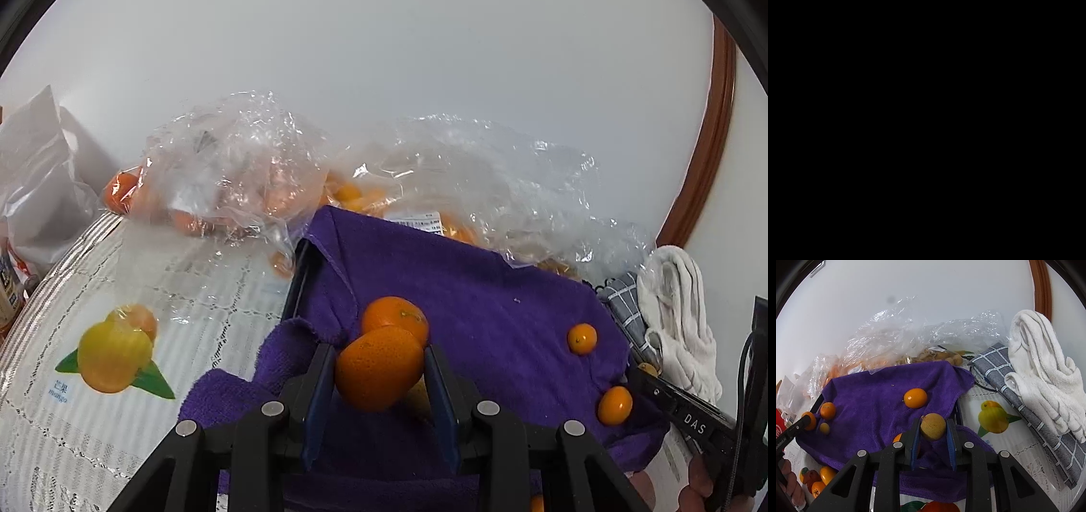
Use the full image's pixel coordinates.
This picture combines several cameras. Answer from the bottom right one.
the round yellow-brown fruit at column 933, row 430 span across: 0.9 inches
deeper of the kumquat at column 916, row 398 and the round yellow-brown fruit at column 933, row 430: The kumquat
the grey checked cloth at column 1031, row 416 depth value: 4.9 inches
